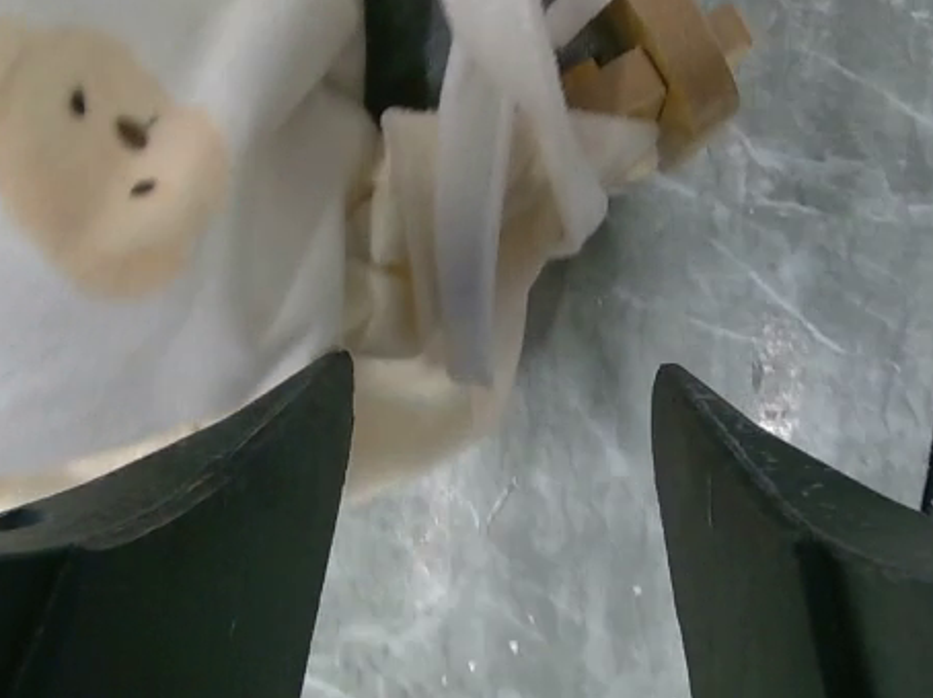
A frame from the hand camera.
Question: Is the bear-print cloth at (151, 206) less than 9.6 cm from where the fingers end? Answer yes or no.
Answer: Yes.

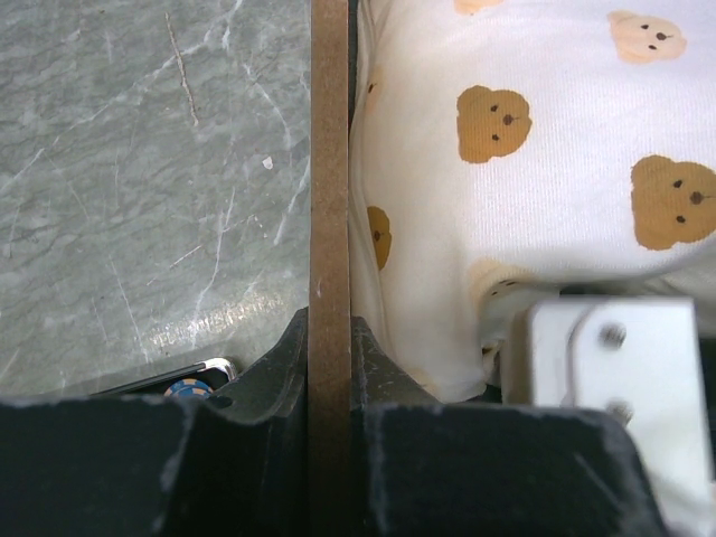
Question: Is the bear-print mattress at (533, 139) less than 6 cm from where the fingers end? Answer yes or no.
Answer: No.

